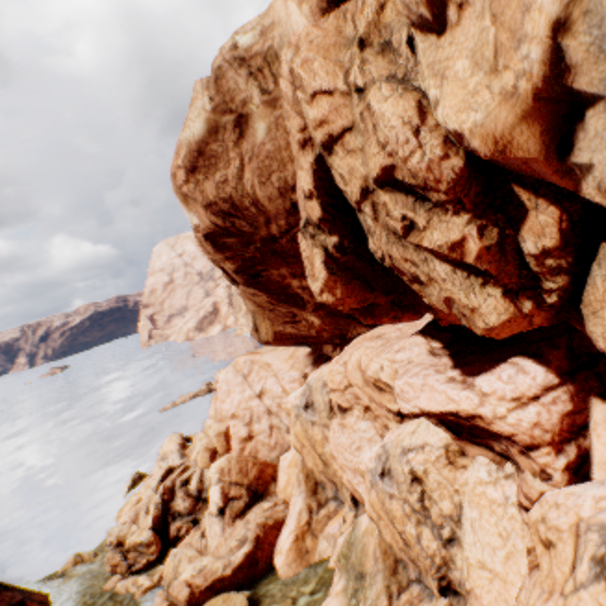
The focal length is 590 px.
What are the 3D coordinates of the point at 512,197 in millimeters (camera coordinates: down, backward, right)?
(-2038, -11007, 4082)

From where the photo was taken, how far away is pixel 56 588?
135ft

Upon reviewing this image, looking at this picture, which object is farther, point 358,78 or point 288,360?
point 288,360

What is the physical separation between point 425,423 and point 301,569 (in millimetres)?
15339

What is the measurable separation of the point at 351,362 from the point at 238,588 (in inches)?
623

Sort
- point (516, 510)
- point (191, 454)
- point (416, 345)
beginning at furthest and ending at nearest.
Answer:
point (191, 454) → point (416, 345) → point (516, 510)

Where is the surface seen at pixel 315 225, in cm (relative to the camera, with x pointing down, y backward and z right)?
(-205, -1573, 44)

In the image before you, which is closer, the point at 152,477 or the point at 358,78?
the point at 358,78

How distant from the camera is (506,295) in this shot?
38.8ft

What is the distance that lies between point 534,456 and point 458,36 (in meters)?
11.1

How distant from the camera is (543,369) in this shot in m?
15.6

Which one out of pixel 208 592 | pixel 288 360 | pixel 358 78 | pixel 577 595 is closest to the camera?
pixel 577 595

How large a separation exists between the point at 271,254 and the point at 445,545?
49.0 feet

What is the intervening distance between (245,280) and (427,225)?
19.1 m

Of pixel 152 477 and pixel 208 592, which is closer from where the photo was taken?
pixel 208 592

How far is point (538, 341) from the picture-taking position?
16.4 meters

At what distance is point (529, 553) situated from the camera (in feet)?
44.1

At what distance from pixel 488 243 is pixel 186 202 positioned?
19.8 meters

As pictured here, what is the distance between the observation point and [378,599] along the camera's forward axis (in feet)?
74.6

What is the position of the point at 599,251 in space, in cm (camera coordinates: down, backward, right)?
(-100, -1077, 574)

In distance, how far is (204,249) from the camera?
102 feet

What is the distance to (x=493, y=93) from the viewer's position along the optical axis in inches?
349

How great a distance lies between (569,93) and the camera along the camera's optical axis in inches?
316
